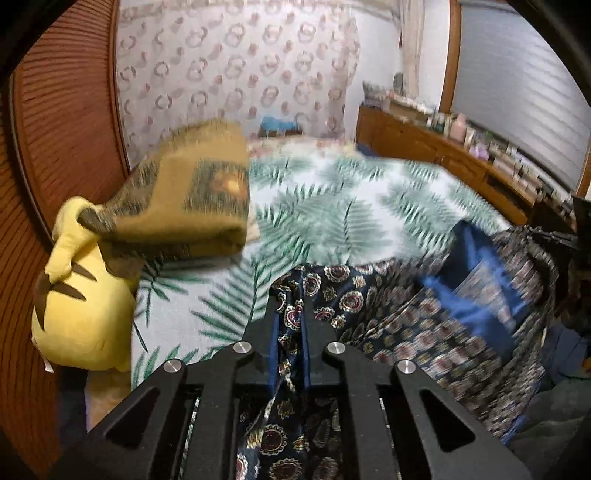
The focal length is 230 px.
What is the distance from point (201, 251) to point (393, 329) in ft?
0.601

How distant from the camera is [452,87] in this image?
1.259m

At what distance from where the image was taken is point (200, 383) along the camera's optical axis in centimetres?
6.1

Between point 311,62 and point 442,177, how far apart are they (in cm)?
188.7

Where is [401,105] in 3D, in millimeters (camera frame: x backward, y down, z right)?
(-1487, -1217, 948)

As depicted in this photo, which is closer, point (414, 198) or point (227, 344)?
point (227, 344)

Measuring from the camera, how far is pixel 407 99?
1.478 meters

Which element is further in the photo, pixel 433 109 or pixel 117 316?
pixel 433 109

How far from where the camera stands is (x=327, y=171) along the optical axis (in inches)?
14.72

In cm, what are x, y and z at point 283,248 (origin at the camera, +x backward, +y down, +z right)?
(-22.8, 0.0, -0.6)

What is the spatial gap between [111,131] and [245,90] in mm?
1290

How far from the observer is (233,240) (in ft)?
0.677

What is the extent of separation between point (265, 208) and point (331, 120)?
214.1 cm

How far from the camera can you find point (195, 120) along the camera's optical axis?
165.0 cm

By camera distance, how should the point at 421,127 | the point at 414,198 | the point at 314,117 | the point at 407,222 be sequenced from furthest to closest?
the point at 314,117, the point at 421,127, the point at 414,198, the point at 407,222

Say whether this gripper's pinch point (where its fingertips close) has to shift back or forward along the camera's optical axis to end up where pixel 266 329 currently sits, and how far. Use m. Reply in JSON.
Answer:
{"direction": "back", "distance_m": 0.040}

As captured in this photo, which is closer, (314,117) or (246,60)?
(246,60)

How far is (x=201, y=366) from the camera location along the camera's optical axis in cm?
6.8

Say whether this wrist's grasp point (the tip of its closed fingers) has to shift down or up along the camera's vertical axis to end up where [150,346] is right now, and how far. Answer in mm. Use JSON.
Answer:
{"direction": "down", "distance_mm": 40}

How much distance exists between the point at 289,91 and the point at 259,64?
386 millimetres

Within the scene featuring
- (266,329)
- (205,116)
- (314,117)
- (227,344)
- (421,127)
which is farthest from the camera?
(314,117)

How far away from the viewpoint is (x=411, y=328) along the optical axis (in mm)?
156

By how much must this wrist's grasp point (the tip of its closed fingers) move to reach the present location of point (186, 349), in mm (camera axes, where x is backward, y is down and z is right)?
(-16, 40, -77)

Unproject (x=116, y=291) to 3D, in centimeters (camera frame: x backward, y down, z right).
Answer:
(-34.1, 8.2, -33.2)

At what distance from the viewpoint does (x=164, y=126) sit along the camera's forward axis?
5.192ft

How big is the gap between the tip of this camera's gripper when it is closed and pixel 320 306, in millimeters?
18

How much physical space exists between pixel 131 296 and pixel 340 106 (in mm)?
2287
